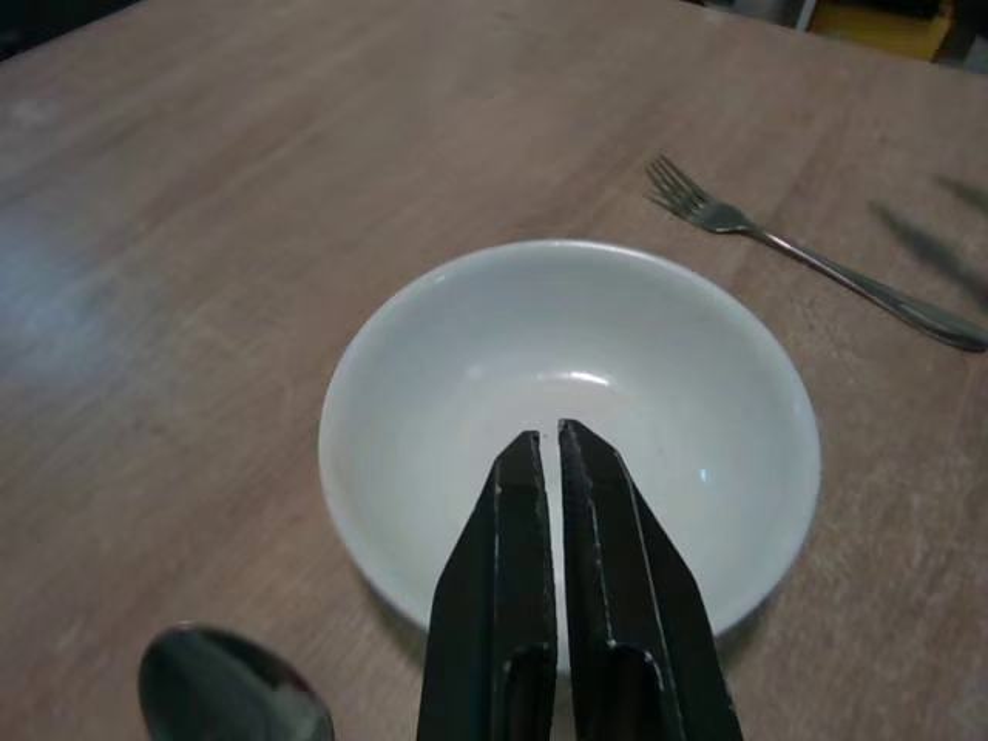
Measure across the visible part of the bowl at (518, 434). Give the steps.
Real size ≈ 15.9 cm
Edge pixels: (320, 430), (817, 441)
Apparent size = √((817 - 320)² + (441 - 430)²) = 497 px
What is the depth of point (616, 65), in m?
0.431
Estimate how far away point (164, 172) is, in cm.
35.3
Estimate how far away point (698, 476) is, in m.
0.220
